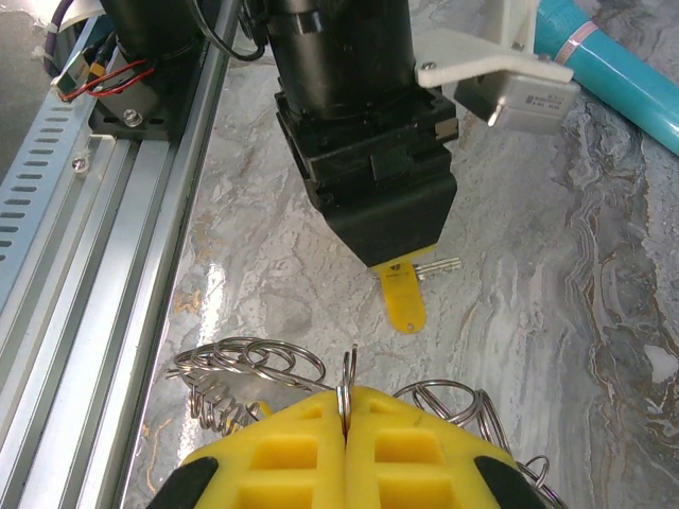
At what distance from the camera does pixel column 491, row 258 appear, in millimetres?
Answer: It's 267mm away.
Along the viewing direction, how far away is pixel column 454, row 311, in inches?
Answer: 9.9in from the camera.
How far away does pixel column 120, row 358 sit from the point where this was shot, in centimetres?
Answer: Its depth is about 23.9cm.
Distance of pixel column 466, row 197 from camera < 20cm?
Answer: Nope.
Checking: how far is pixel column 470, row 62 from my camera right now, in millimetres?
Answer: Looks like 156mm.
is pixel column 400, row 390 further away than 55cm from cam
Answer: Nope.
